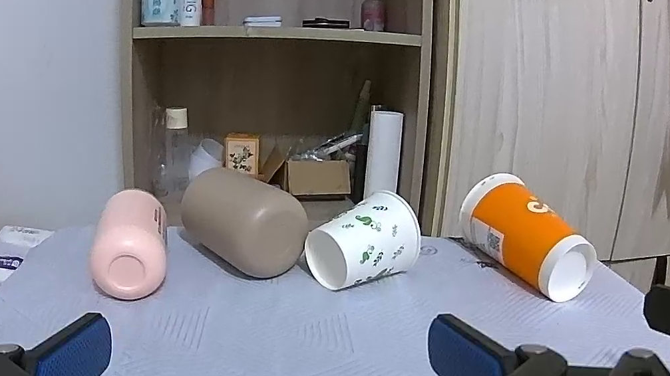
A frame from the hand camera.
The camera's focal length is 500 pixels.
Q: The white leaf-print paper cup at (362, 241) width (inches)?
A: Around 2.5 inches across.
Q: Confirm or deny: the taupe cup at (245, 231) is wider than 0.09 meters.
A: no
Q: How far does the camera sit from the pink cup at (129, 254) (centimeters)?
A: It's about 34.6 centimeters away.
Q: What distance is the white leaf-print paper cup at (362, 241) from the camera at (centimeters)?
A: Maybe 38.0 centimeters.
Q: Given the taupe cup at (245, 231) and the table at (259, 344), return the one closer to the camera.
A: the table
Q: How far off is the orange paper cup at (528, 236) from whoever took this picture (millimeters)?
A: Around 389 millimeters.
